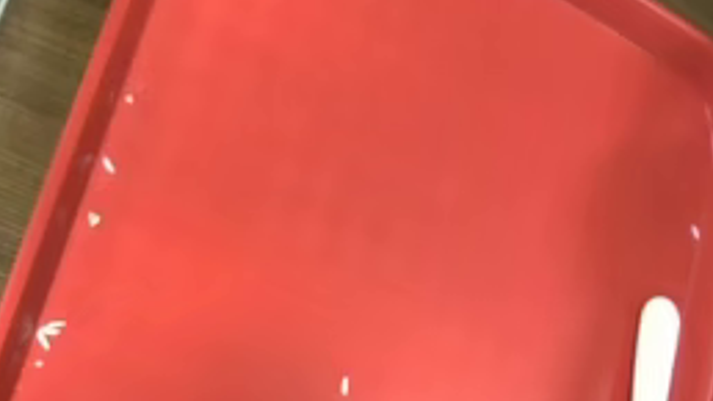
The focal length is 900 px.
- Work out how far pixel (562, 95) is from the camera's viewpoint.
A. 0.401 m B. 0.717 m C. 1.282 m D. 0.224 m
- A.
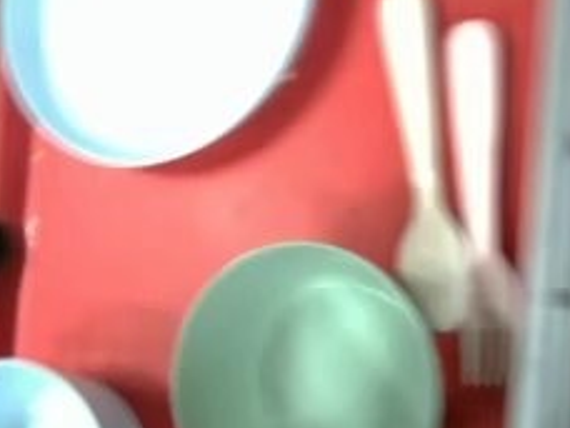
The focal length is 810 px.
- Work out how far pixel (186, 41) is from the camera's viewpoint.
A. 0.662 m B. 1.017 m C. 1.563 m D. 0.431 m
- D.
